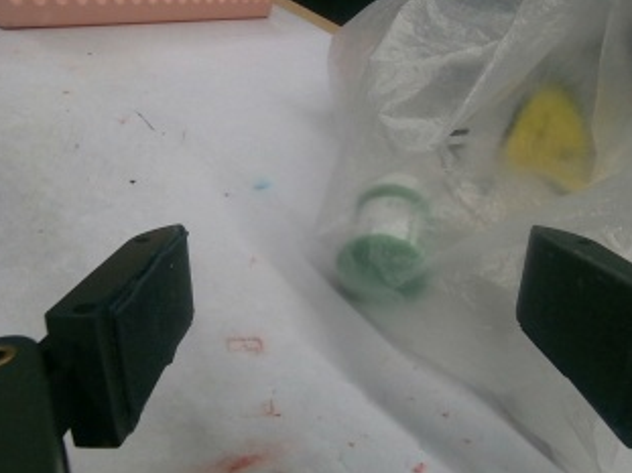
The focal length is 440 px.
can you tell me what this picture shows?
a gripper's two dark jaws are over a stained white surface, with a clear plastic bag holding a green and white spool-like item and something yellow, and part of a pinkish container at the top.
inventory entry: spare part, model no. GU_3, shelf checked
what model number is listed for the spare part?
the model number listed is GU_3.
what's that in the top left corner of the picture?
it's the lower part of a pinkish-orange container with small dots or holes along it.
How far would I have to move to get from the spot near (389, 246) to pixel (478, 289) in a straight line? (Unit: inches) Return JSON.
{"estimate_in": 1.6}
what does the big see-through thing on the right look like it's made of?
thin clear plastic
